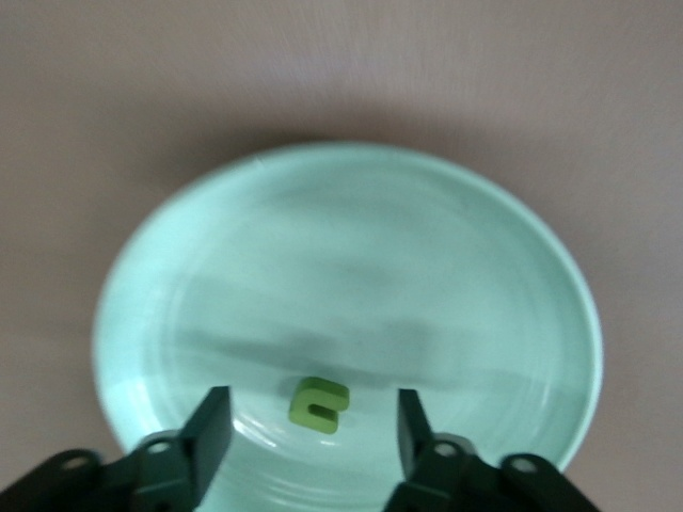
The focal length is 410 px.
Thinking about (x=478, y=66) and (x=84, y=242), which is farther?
(x=84, y=242)

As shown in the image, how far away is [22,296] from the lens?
185 millimetres

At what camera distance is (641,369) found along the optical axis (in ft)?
0.608

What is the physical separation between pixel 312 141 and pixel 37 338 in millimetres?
160

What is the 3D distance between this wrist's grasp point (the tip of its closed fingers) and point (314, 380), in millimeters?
24

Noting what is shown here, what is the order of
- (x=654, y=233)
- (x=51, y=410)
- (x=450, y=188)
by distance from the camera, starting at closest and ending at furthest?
(x=450, y=188), (x=654, y=233), (x=51, y=410)

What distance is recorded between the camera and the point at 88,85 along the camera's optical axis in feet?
0.502

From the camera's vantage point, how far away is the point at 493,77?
0.481 feet

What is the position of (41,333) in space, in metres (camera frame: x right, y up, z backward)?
(-0.142, -0.036, -0.192)

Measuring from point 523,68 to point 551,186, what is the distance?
4.5 centimetres

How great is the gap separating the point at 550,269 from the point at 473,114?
0.209 ft

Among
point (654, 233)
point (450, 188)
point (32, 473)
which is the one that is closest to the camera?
point (32, 473)

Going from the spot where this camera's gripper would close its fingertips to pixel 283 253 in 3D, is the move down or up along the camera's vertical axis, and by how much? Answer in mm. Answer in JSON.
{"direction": "up", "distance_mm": 62}

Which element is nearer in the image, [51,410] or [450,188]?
[450,188]

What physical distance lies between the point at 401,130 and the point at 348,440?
14.5cm

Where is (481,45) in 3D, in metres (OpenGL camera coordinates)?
(0.048, 0.074, -0.143)

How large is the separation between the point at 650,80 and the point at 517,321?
10.0cm

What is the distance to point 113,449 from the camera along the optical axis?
21.5 centimetres

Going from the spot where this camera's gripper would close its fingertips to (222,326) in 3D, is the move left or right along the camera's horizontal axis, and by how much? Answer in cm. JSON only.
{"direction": "left", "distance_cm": 4.2}

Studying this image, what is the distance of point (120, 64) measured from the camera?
0.492 feet

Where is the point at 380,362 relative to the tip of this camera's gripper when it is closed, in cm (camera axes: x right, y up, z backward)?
(2.7, 1.3, -2.1)

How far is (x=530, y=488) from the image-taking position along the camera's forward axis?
9.6 cm

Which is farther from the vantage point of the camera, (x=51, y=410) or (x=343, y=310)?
(x=51, y=410)

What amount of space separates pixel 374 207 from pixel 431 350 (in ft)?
0.228

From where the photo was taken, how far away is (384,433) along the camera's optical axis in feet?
0.648

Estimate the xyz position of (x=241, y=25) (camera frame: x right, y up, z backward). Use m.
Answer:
(-0.036, 0.082, -0.144)

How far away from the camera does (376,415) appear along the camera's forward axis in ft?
0.637
